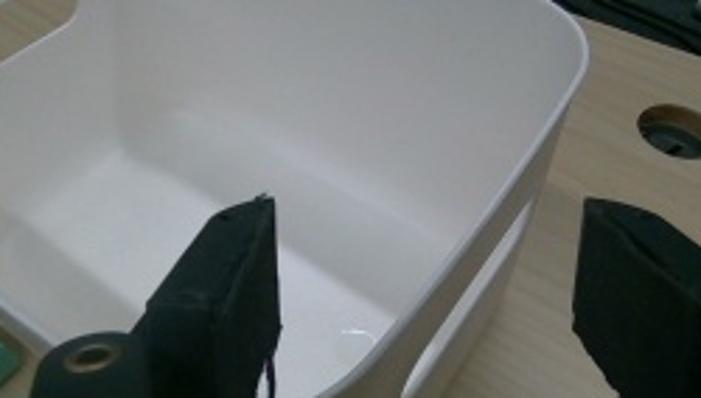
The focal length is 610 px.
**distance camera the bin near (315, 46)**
298 millimetres.

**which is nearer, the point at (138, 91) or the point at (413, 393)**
The point at (413, 393).

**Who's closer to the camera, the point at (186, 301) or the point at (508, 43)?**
The point at (186, 301).

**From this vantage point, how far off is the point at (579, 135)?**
374 millimetres.

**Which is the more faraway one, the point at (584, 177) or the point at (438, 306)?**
The point at (584, 177).

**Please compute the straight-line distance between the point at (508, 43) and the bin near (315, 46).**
106 millimetres.

